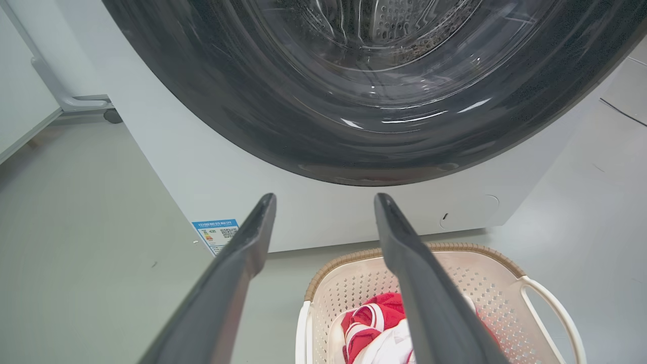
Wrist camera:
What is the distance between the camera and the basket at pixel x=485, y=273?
approx. 34.7 cm

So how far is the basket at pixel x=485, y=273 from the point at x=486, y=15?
approx. 33.0 cm

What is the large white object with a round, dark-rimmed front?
A front-loading washing machine

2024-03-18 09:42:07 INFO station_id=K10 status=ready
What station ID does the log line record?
The log line records the station ID as K10.

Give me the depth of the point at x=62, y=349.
approx. 39.0 cm

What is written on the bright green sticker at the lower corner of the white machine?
The sticker is blue and white, not green

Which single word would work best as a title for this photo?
Laundry

